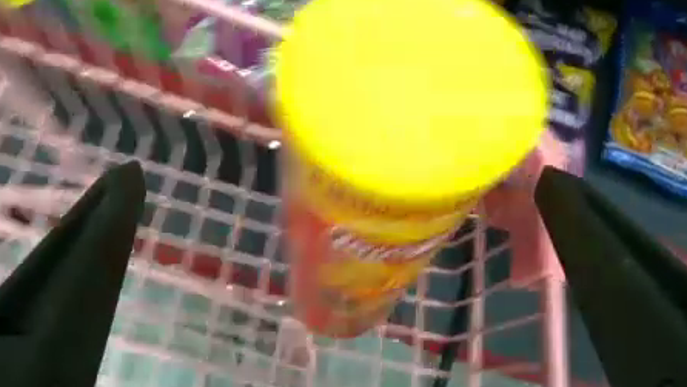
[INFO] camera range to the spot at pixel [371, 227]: 14.4 centimetres
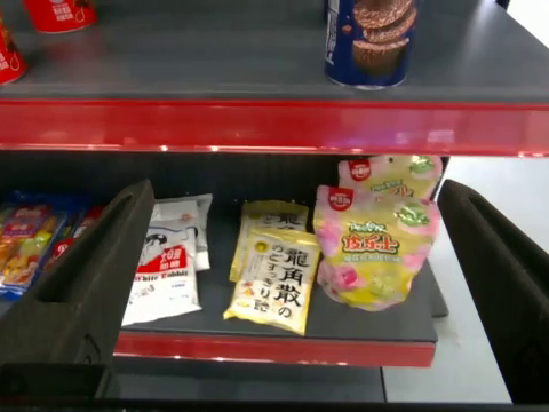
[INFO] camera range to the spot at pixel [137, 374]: 95.9 centimetres
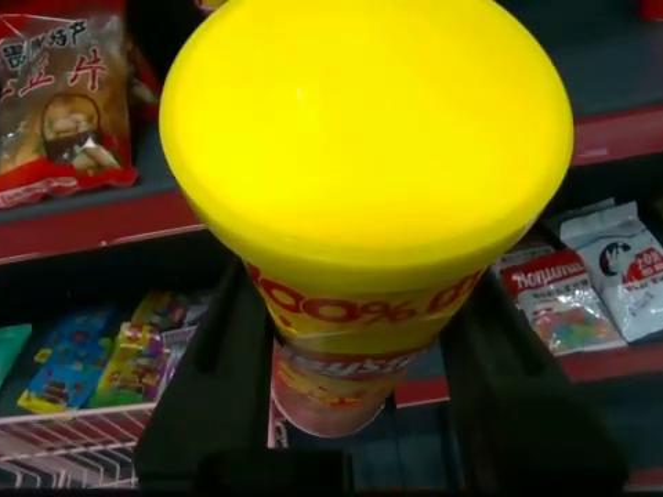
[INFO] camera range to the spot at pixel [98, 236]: 44.4 centimetres
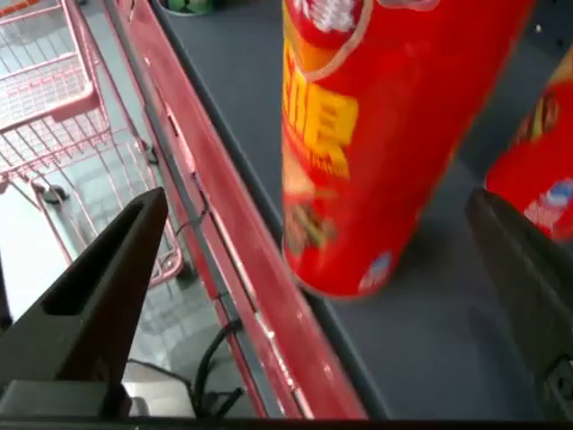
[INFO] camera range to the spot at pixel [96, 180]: 140.3 centimetres
